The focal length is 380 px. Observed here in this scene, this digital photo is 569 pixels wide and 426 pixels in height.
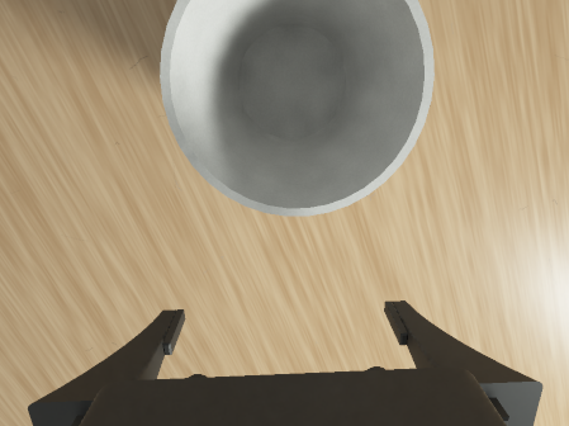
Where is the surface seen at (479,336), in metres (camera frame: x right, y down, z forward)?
(0.128, 0.081, 0.247)

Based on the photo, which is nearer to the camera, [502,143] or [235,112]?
[235,112]

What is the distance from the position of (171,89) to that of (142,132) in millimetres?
91

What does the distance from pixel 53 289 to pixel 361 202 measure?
0.636 feet

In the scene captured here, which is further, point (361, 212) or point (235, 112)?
point (361, 212)

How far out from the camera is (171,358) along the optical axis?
25.2 centimetres

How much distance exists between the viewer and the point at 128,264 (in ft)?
0.749

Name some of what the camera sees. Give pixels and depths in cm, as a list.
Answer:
- cup (297, 85): 19.1 cm

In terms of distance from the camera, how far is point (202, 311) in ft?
0.786

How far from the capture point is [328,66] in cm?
18.8

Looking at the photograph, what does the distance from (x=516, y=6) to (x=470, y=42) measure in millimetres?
25

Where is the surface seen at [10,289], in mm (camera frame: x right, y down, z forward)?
(-168, 47, 234)

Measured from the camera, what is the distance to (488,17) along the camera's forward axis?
0.605 feet

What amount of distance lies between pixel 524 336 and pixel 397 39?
21.9 centimetres

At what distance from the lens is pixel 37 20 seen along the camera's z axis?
185 mm

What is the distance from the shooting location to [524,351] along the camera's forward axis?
0.251m

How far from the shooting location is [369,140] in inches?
5.90

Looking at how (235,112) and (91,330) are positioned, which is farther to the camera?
(91,330)
